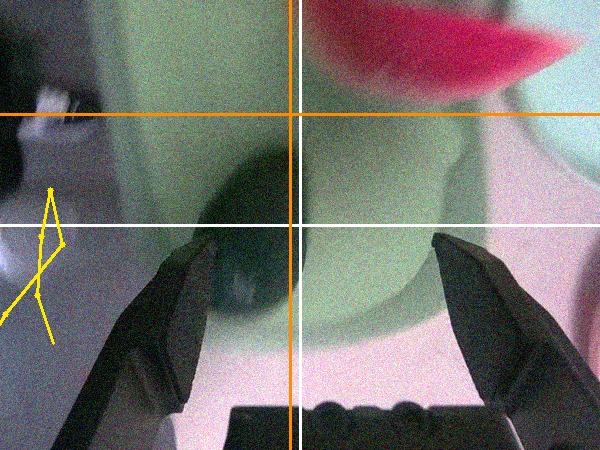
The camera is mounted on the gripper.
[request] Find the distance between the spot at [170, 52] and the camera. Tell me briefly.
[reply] Depth: 21.1 cm.
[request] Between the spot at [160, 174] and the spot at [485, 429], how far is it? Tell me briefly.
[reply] Just about 20.3 cm.
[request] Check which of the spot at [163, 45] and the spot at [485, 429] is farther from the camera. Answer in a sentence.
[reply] It would be the spot at [163, 45].
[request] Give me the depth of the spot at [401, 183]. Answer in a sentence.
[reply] The camera is 21.9 cm from the spot at [401, 183].
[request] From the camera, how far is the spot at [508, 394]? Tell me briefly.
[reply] Maybe 8.2 cm.
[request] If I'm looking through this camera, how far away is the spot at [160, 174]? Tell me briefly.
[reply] Approximately 21.7 cm.
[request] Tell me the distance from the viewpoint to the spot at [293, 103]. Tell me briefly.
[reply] Roughly 21.4 cm.
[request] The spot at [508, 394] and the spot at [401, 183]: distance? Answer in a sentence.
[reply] They're about 15.1 cm apart.
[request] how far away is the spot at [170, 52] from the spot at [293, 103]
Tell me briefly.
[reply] Close to 7.6 cm.
